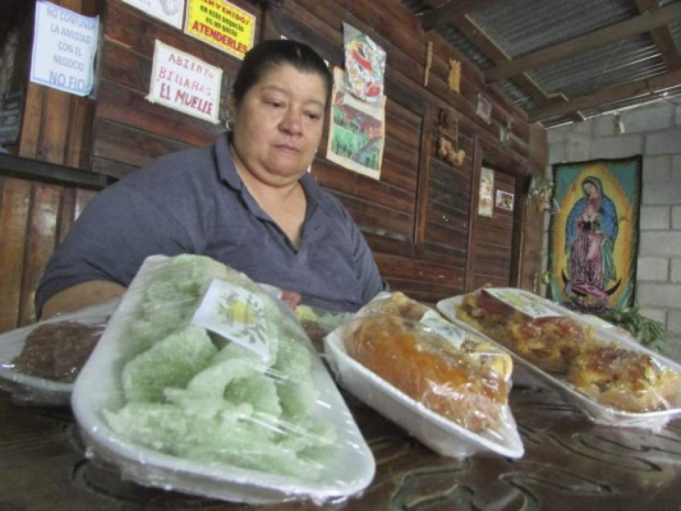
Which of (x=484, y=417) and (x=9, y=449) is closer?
(x=9, y=449)

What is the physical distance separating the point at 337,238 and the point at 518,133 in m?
4.44

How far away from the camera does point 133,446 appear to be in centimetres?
40

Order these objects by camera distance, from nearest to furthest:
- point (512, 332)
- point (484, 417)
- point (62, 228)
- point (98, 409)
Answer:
point (98, 409) → point (484, 417) → point (512, 332) → point (62, 228)

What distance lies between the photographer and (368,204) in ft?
11.2

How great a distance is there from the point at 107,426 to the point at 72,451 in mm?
162

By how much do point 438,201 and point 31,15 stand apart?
3111 mm

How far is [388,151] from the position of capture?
3.58m

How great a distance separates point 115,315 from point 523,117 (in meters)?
5.66

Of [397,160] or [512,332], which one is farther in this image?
[397,160]

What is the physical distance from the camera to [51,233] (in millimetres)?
1902

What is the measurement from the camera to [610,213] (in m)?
5.82

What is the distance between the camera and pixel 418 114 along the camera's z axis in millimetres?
3854

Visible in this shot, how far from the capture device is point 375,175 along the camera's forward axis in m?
3.46

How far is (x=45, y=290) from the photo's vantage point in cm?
111

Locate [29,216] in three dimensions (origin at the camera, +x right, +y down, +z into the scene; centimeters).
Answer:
(-117, -15, 184)

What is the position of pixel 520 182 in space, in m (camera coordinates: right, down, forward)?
(2.10, -0.85, 5.71)

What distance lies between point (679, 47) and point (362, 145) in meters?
2.93

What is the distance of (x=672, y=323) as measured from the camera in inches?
210

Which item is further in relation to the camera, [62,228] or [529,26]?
[529,26]

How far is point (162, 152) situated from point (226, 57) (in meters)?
0.60

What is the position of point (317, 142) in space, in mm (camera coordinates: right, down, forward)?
(-76, -379, 1648)

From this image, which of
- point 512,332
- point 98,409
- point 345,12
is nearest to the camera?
point 98,409
